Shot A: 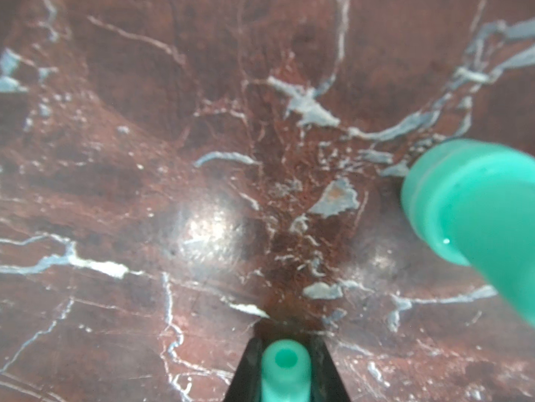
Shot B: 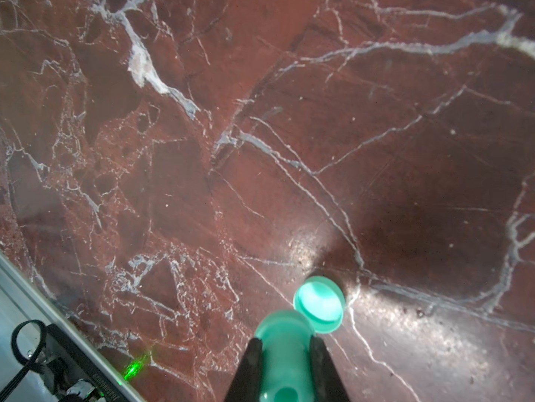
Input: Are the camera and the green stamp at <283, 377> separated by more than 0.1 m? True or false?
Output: false
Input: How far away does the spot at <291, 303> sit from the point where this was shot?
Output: approx. 0.144 m
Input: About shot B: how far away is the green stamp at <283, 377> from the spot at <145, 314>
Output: approx. 0.173 m
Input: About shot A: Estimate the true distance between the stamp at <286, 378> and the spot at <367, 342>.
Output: approx. 0.034 m
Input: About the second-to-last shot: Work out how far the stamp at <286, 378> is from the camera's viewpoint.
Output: approx. 0.078 m
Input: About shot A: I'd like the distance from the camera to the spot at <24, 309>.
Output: approx. 0.105 m
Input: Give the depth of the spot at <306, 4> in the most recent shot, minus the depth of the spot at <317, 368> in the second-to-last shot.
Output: 0.043 m
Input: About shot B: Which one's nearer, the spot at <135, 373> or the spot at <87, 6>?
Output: the spot at <87, 6>
